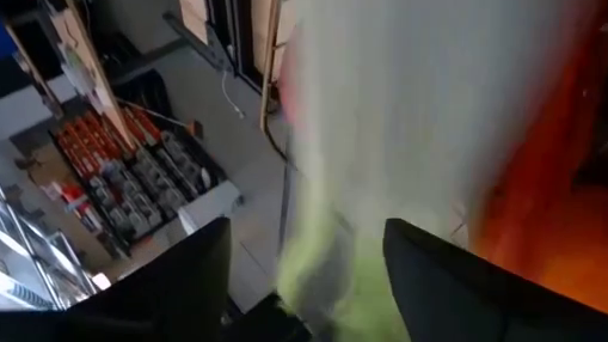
Are my fingertips within 5 centimeters of the leek at pixel x=397, y=130?
Answer: No.
